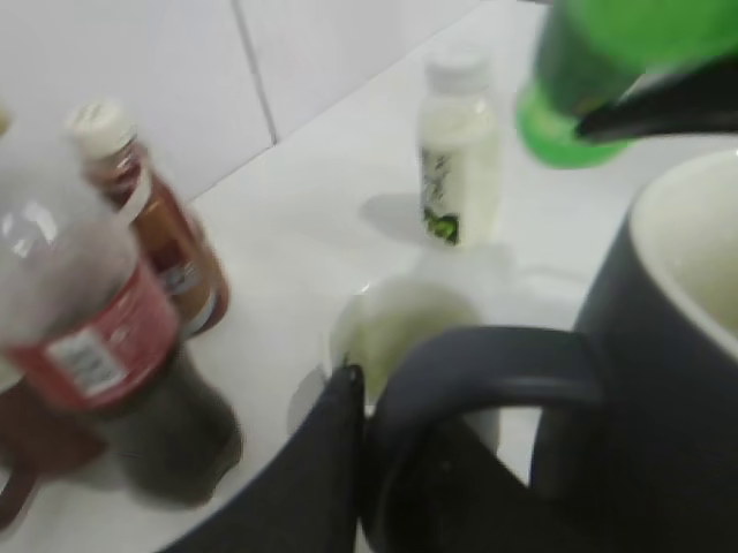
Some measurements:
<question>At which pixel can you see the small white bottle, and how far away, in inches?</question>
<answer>(459, 149), 13.8 in</answer>
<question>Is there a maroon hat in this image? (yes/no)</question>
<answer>No</answer>
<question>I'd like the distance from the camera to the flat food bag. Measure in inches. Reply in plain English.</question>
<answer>I don't see a flat food bag.</answer>
